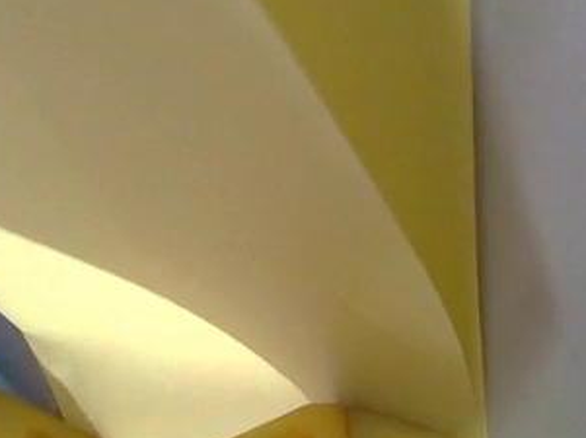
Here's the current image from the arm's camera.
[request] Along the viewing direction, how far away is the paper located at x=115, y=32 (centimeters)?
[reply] ~7.7 cm
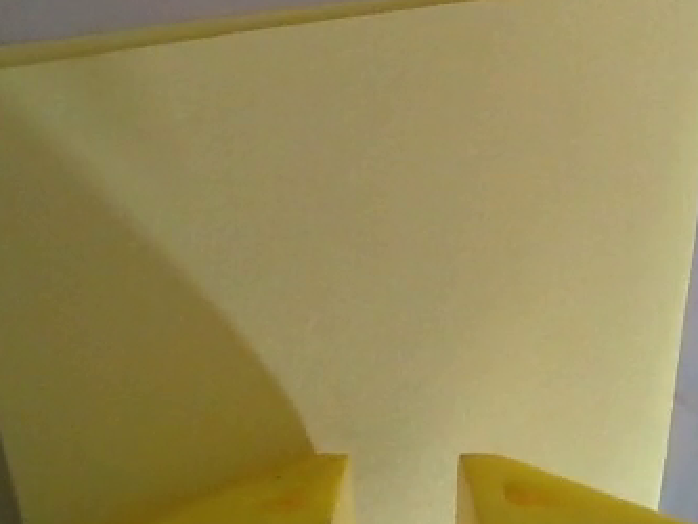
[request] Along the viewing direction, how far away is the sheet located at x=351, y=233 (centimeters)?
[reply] ~8.9 cm
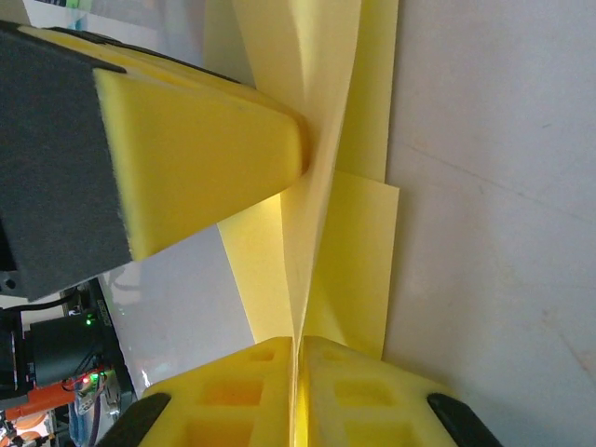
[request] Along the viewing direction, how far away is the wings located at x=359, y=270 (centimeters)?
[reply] ~8.7 cm
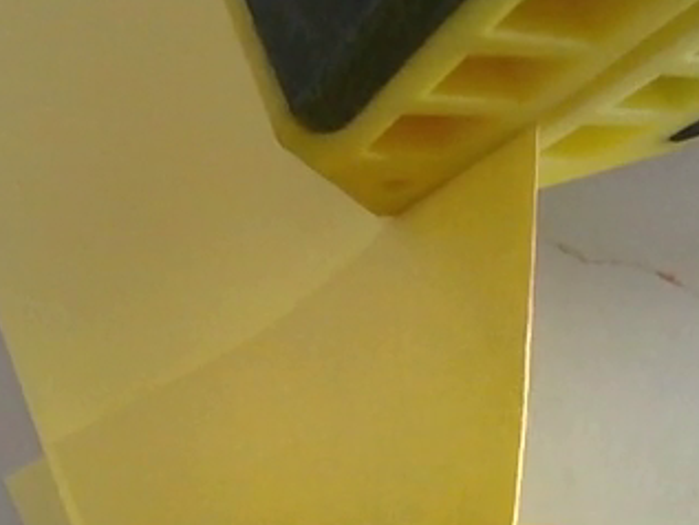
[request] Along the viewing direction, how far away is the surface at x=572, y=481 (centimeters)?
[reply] ~12.2 cm
